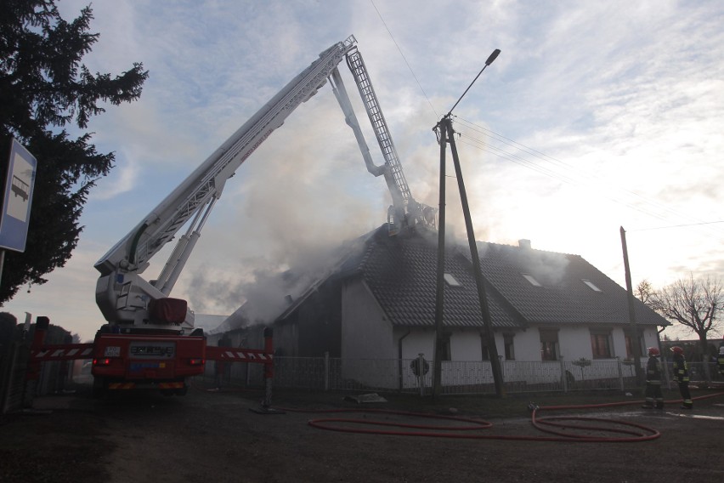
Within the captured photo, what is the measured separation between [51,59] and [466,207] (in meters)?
11.2

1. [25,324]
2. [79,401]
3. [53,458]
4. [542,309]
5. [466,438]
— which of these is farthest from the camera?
[542,309]

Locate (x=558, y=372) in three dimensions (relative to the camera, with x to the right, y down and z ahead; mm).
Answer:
(7096, 4705, 16453)

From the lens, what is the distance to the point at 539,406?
11.8 m

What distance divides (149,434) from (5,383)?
2.96m

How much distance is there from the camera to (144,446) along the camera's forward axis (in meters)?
6.41

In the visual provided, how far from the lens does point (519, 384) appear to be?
52.9ft

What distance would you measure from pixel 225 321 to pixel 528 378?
20202 millimetres

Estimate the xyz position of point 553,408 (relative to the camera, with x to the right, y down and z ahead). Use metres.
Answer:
(4.78, 4.16, 11.37)

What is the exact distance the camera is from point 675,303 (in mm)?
39781

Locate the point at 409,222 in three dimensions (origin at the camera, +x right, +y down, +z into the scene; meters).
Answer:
(2.08, -0.84, 20.16)

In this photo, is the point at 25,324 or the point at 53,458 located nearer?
the point at 53,458

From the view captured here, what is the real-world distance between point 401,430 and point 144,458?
4461 millimetres

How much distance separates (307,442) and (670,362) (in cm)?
2407

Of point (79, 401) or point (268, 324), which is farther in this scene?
point (268, 324)

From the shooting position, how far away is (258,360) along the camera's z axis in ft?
34.7

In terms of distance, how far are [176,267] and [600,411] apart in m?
11.6

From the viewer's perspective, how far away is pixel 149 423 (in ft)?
27.8

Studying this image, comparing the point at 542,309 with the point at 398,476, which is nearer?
the point at 398,476

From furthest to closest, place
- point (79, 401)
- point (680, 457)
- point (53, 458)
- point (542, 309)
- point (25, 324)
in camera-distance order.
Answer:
point (542, 309) > point (25, 324) > point (79, 401) > point (680, 457) > point (53, 458)

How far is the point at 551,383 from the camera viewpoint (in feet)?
53.3

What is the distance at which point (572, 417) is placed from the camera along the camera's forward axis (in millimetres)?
10016

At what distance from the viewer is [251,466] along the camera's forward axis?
221 inches
